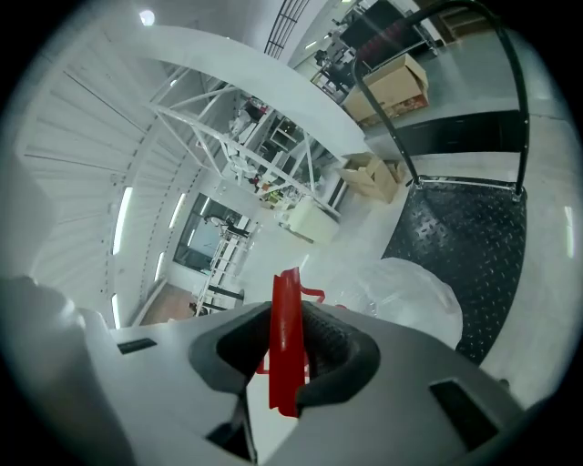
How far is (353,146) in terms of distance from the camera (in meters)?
0.946

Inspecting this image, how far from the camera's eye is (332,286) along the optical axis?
3.331ft

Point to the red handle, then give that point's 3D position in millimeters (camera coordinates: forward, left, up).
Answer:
[285,337], at (79, 2, -67)

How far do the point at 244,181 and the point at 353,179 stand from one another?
5208mm

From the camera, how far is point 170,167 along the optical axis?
2655 millimetres

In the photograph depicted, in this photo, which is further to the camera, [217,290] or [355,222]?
[217,290]

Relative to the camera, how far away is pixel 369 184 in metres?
0.821

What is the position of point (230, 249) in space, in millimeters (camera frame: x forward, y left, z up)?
(5363, 2341, -572)

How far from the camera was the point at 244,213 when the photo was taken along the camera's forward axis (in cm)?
533.0

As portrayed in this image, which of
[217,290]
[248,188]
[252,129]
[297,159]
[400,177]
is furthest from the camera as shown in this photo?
[248,188]

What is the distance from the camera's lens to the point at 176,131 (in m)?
0.959

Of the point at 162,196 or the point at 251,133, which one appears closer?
the point at 251,133

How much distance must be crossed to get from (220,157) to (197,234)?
4.626m

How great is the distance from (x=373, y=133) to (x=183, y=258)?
22.614 ft

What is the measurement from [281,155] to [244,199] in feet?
15.022

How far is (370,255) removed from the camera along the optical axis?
2.789 ft

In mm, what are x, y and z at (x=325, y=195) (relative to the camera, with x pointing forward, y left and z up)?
(1274, -363, 395)

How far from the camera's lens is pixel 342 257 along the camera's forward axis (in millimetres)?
1054
